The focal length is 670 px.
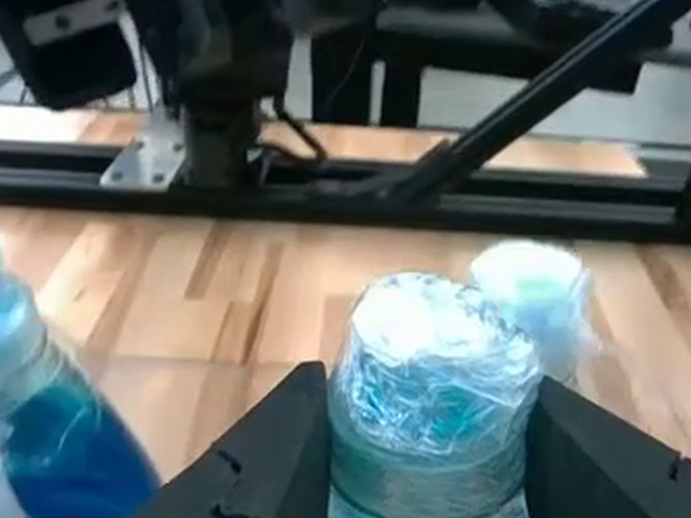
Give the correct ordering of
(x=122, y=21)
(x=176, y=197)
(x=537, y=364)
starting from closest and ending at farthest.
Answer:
(x=537, y=364)
(x=122, y=21)
(x=176, y=197)

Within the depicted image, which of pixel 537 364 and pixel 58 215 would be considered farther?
pixel 58 215

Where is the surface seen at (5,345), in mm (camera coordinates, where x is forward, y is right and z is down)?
(143, -72, 18)

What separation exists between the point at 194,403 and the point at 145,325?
0.07 metres

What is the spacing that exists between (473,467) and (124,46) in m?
0.24

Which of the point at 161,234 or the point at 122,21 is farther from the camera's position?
the point at 161,234

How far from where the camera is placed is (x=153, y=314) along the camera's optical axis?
39.7cm

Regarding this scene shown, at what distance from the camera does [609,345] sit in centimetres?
38.4

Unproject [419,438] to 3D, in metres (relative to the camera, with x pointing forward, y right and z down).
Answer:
(0.096, 0.011, 0.026)

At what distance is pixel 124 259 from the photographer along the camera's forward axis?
442 mm

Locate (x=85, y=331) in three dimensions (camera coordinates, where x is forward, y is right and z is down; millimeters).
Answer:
(383, -147, 41)

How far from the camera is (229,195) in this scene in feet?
1.58

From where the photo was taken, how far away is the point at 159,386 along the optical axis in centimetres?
34.8

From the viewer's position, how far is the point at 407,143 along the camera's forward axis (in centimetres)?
59.6

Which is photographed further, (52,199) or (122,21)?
(52,199)

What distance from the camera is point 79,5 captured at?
0.858ft

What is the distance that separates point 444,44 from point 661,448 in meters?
0.69

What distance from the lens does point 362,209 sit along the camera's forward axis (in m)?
0.48

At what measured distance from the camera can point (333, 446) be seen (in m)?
0.10

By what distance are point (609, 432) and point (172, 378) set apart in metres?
0.30

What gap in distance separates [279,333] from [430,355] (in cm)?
29.5

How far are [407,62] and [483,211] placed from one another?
1.062ft

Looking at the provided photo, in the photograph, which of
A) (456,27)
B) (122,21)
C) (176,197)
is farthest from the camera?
(456,27)
